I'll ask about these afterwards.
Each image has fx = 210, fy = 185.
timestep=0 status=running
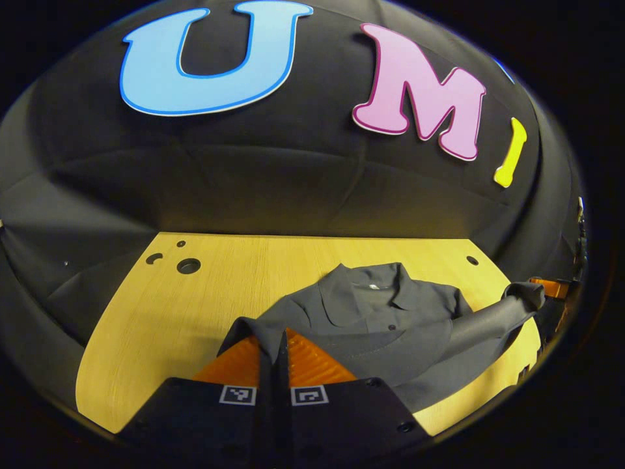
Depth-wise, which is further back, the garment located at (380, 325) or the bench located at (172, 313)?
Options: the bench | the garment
the garment
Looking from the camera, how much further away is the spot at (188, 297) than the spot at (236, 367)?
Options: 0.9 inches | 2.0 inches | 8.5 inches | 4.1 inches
8.5 inches
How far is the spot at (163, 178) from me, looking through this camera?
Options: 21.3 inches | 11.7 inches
11.7 inches
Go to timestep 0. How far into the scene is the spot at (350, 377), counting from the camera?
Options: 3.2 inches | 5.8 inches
3.2 inches
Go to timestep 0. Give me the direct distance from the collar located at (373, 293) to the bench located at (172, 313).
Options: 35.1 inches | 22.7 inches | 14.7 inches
14.7 inches
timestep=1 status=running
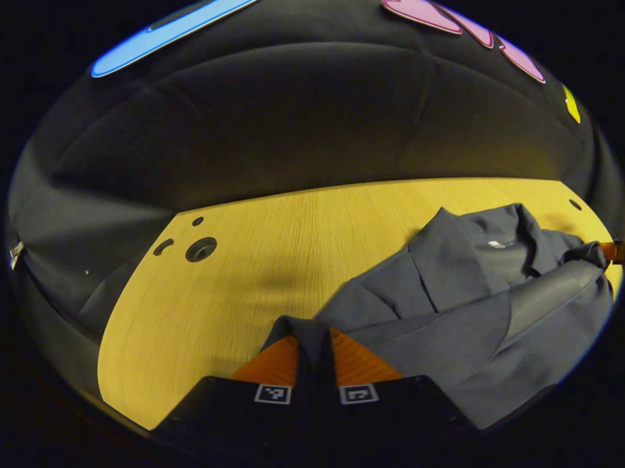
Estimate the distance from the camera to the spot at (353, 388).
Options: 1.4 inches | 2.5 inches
2.5 inches
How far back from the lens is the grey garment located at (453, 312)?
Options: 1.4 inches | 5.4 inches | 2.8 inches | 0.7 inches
5.4 inches
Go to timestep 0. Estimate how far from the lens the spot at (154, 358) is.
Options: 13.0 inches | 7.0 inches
7.0 inches
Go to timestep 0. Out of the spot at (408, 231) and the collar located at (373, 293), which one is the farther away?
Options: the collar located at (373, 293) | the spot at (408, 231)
the spot at (408, 231)
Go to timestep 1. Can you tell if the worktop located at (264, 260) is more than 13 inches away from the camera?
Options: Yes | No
No
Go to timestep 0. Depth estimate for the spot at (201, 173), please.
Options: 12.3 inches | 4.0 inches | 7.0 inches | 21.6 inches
12.3 inches
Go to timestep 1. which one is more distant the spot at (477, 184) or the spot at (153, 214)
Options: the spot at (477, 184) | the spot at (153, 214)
the spot at (153, 214)
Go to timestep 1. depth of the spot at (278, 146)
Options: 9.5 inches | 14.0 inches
9.5 inches
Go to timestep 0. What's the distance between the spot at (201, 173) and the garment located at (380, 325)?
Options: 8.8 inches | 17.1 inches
17.1 inches
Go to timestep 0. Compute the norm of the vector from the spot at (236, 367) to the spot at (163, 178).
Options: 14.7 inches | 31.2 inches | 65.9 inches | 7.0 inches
14.7 inches
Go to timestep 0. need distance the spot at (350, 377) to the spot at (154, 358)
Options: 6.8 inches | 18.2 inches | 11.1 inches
11.1 inches
